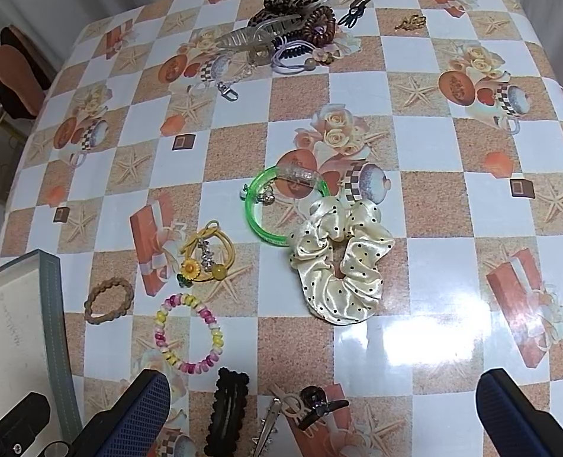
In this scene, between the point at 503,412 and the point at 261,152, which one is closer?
the point at 503,412

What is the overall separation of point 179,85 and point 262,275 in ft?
0.897

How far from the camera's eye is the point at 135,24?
51.2 centimetres

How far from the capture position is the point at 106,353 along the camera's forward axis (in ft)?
1.049

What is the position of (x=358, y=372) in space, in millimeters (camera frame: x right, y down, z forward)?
(60, 115, 271)

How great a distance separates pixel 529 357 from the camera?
24.1 centimetres

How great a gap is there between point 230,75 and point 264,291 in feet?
0.866

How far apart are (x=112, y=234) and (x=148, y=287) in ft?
0.262

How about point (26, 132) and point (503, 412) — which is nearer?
point (503, 412)

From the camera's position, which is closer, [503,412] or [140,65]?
[503,412]

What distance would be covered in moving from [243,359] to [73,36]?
91.9 centimetres

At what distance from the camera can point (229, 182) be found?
35.6 cm

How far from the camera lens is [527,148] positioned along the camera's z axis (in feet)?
0.998

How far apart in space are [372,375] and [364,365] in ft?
0.034

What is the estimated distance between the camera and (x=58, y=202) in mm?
399

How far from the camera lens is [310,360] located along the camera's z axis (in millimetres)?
282

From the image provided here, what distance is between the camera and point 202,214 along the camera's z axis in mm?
349

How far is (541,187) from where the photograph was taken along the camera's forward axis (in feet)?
0.943

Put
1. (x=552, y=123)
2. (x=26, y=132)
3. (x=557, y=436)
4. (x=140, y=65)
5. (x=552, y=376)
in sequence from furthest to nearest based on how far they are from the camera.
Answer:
1. (x=26, y=132)
2. (x=140, y=65)
3. (x=552, y=123)
4. (x=552, y=376)
5. (x=557, y=436)

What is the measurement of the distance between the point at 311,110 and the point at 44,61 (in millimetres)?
901

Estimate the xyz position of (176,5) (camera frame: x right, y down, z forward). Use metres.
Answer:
(-0.183, -0.377, 0.511)

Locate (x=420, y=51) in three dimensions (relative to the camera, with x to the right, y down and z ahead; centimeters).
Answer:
(15.7, -21.6, 37.5)

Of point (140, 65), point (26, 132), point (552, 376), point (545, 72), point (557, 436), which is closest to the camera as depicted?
point (557, 436)
